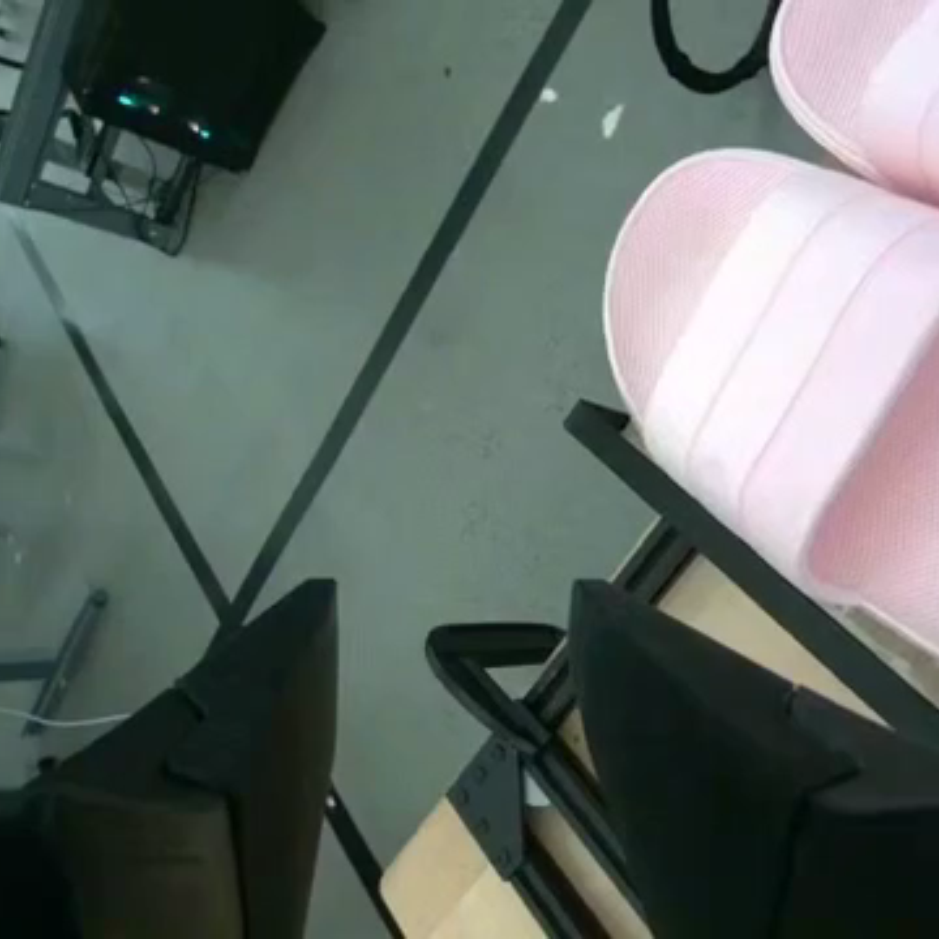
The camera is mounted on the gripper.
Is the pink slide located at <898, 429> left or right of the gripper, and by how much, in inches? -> 4.3 to the right
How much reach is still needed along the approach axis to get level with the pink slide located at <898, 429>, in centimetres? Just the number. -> 8.9
